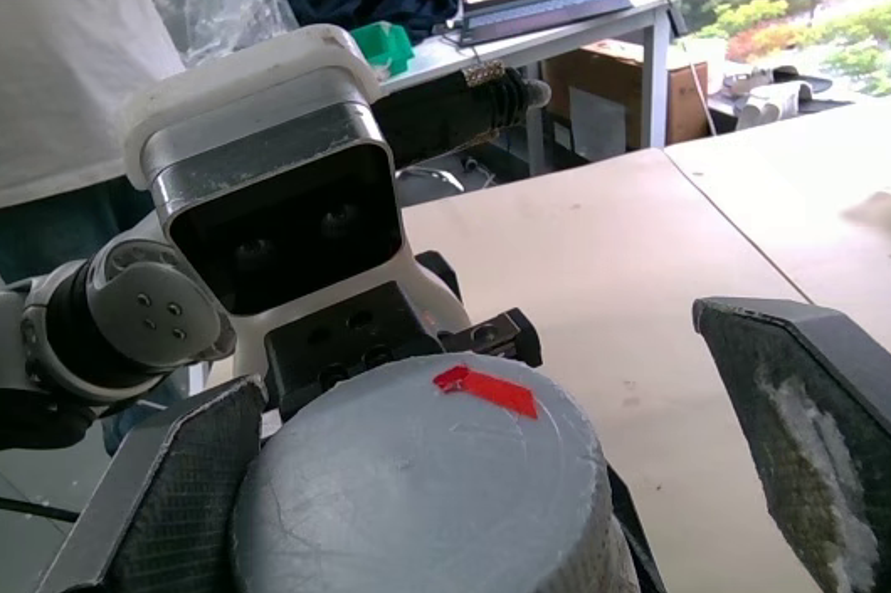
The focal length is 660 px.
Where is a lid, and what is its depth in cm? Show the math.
Position in the image: (421, 519)
Edges: (233, 546), (611, 494)
Apparent size = √((611 - 233)² + (546 - 494)²) = 382 px
Real size ≈ 4.5 cm
Distance from the camera = focal length × real size / apparent size = 660 × 4.5 / 382 = 7.8 cm
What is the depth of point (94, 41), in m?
0.91
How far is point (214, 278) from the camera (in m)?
0.13
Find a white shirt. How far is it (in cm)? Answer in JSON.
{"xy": [34, 68], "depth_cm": 88.9}
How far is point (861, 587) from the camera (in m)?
0.07
